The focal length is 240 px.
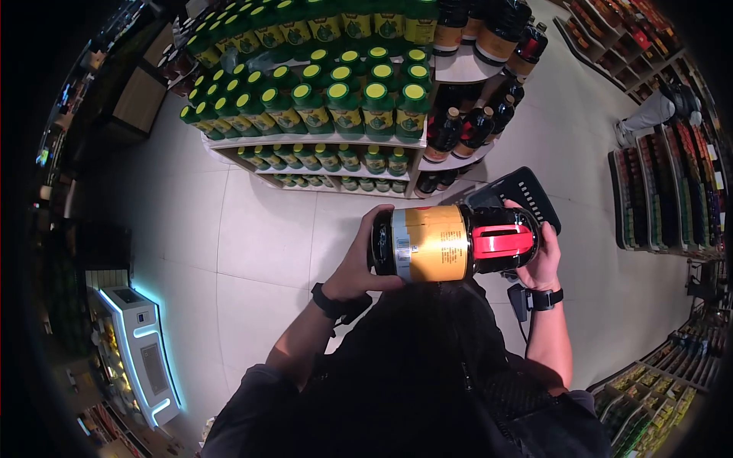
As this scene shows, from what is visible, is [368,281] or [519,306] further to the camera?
[519,306]

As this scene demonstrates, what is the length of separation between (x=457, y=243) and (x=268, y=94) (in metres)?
0.55

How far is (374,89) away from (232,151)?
0.75 metres

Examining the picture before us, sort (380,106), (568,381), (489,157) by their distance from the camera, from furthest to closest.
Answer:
(489,157) > (380,106) > (568,381)

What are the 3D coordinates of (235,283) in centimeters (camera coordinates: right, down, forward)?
(-109.4, 33.8, 145.2)

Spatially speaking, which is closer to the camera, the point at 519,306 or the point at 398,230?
the point at 398,230

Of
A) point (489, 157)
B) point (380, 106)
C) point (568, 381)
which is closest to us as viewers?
point (568, 381)

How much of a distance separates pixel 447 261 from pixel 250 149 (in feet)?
3.07

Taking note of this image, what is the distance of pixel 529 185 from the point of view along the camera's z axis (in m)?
1.03

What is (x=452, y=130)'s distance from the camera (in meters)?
0.64

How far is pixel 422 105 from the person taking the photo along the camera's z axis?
47.5 centimetres

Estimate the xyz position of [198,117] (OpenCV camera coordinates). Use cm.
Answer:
(-59.7, -38.1, 50.2)

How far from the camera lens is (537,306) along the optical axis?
13.72 inches

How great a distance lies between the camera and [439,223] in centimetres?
30.3

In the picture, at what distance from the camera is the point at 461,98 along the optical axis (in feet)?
2.36

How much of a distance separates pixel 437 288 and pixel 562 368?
301 millimetres

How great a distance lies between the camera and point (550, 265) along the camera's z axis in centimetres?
30.8

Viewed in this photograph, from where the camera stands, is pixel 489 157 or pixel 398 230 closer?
pixel 398 230

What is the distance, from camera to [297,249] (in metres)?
1.46

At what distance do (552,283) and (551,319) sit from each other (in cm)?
6.4

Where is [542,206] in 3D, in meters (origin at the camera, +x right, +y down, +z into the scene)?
(0.795, -0.158, 1.008)

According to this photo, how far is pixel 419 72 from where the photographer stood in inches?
17.50

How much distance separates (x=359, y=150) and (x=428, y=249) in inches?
25.93
